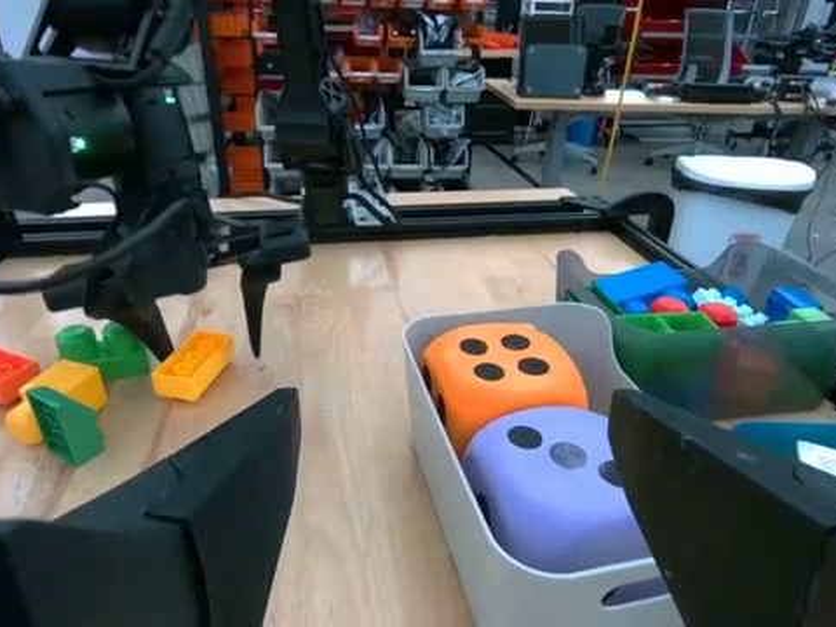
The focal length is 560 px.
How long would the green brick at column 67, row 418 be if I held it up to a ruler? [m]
0.050m or so.
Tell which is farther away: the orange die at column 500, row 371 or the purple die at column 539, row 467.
Farther: the orange die
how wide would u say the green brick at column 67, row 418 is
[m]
0.033m, roughly.
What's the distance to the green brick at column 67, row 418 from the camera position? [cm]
Approximately 33.9cm.
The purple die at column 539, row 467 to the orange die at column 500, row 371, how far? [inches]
Close to 2.9in.
